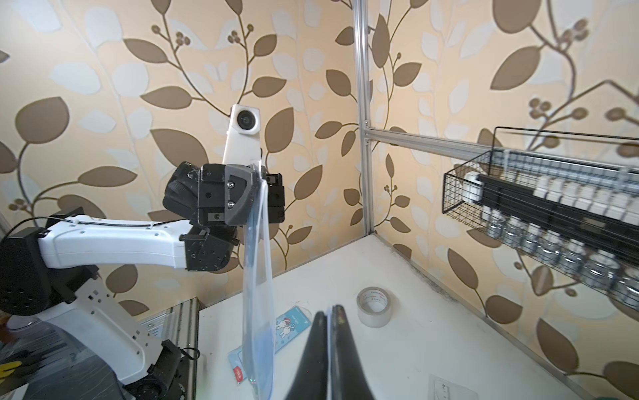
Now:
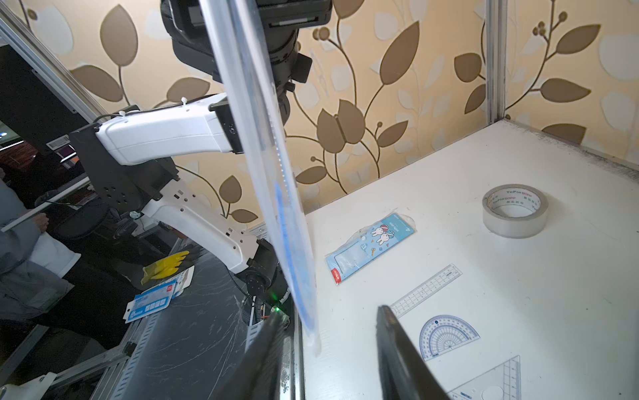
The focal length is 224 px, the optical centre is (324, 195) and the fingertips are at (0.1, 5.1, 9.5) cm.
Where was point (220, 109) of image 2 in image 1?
[189, 241]
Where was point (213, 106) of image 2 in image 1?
[184, 238]
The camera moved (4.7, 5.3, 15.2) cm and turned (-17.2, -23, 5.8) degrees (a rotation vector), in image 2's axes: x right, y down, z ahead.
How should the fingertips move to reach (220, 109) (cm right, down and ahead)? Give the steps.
Match in image 1: (189, 241)
Lens distortion: small, but non-square pixels can throw off triangulation
Depth: about 26.3 cm
Right of the camera: about -12.3 cm
Down from the camera: about -9.4 cm
Offset = (right, down, depth) - fingertips = (-12.3, -9.4, 26.3) - (0.1, 5.1, 9.5) = (-12.4, -14.5, 16.8) cm
If I closed now, would that point be between the fingertips? no
